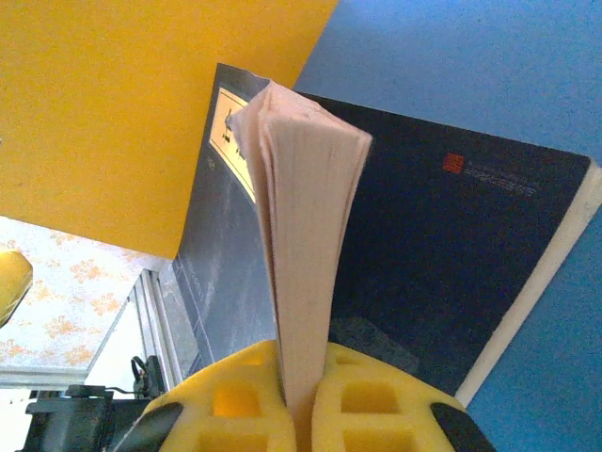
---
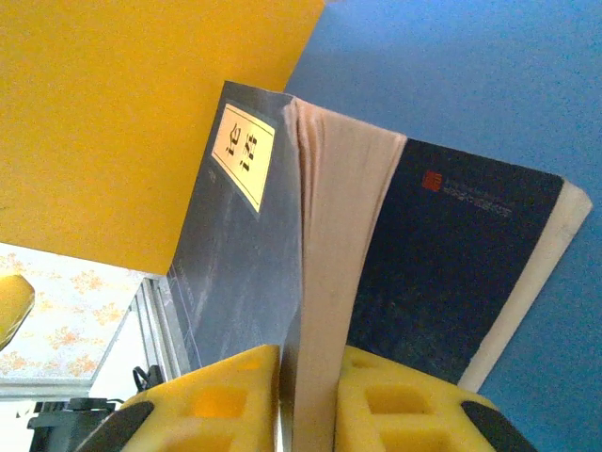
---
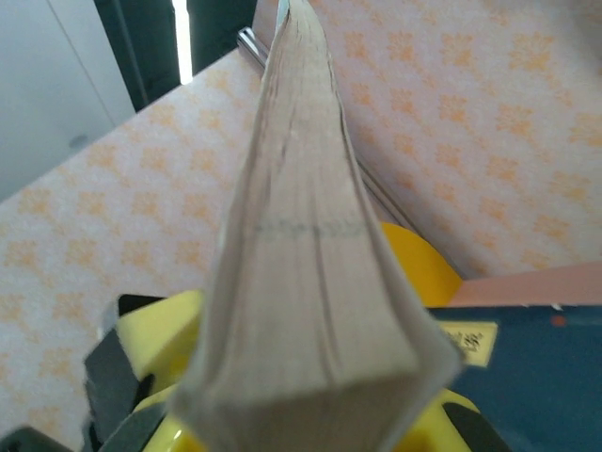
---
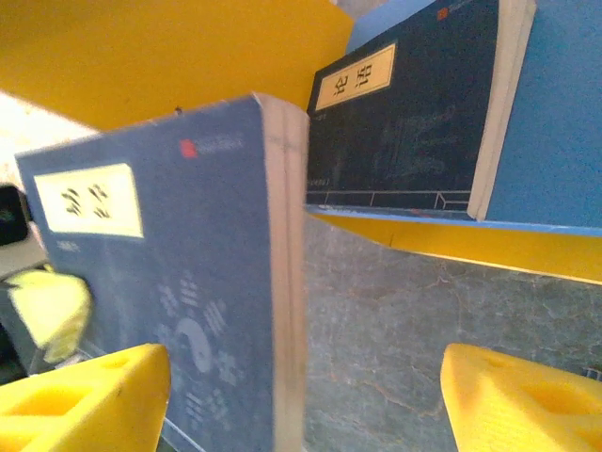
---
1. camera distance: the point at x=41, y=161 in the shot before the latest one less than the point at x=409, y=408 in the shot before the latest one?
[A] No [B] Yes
A
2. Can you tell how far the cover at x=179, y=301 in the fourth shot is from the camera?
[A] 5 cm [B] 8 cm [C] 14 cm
C
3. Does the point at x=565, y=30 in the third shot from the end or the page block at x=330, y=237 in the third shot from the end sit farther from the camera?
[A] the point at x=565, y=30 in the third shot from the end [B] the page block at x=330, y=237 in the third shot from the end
A
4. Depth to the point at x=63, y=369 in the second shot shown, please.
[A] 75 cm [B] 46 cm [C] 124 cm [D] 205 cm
A
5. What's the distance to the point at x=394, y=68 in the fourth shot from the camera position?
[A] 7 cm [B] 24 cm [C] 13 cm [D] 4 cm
B
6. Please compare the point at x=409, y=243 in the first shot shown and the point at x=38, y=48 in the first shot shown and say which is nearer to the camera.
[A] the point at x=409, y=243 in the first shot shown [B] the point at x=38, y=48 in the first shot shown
A
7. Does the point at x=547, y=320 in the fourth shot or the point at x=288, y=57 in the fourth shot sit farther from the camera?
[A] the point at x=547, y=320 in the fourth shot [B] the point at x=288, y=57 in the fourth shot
B
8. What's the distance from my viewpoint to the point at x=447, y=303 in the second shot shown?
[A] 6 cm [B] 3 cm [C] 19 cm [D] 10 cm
D
